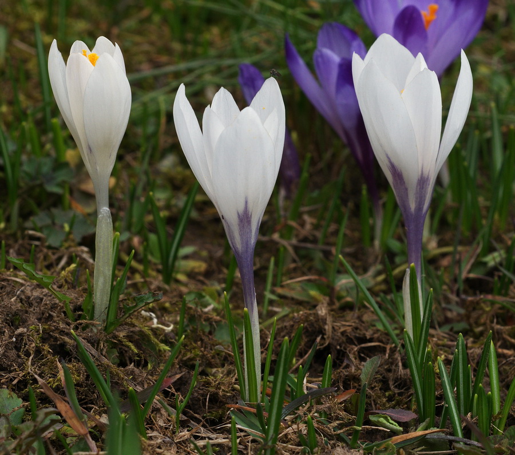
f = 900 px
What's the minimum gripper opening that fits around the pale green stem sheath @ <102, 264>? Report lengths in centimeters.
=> 0.5 cm
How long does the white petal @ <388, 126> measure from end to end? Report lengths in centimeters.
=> Roughly 4.4 cm.
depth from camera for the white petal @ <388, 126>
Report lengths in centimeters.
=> Roughly 26.6 cm from the viewpoint.
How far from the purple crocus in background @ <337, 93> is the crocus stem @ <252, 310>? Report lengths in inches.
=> Looks like 4.4 in.
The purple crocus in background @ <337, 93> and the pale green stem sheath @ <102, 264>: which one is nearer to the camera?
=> The pale green stem sheath is nearer the lens.
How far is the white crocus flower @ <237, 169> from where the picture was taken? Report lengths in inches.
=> It's roughly 9.9 in from the lens.
